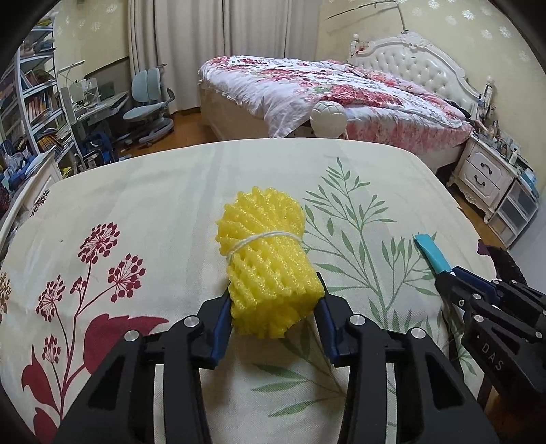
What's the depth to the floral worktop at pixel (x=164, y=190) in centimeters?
20.0

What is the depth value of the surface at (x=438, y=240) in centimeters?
16.3

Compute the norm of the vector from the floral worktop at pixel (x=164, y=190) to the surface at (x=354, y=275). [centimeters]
19.9

